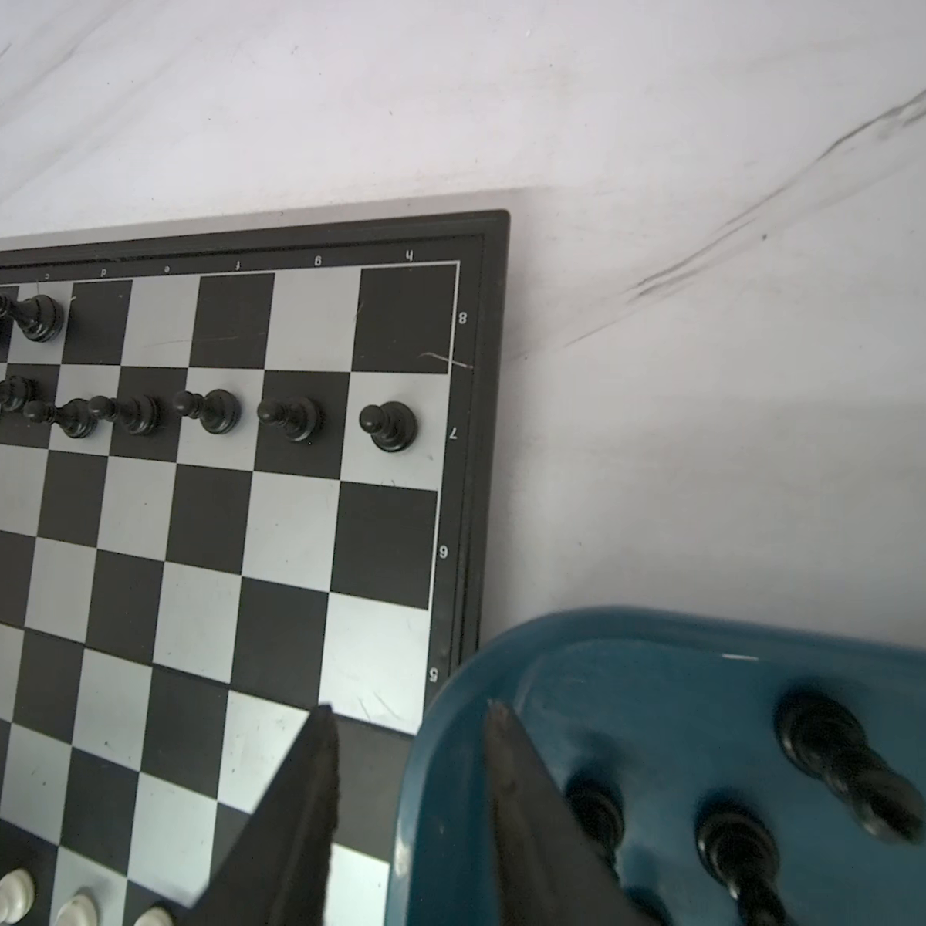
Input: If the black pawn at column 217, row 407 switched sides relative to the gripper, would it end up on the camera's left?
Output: no
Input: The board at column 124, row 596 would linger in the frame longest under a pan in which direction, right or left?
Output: left
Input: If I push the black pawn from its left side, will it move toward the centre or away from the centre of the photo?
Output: toward the centre
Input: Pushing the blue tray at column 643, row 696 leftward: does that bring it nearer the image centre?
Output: yes
